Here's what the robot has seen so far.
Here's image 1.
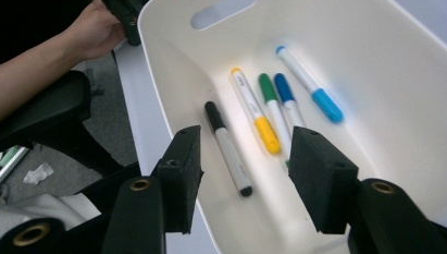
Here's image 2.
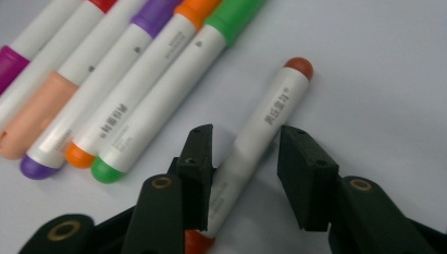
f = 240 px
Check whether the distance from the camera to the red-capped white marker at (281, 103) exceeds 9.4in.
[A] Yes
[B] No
[B]
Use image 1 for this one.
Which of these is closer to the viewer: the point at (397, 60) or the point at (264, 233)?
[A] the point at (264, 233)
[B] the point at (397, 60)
[B]
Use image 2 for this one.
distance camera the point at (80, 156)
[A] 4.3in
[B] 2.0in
[A]
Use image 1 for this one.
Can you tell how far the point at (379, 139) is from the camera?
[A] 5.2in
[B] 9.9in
[B]
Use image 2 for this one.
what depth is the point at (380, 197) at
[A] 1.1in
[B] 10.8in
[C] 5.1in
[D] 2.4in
[D]
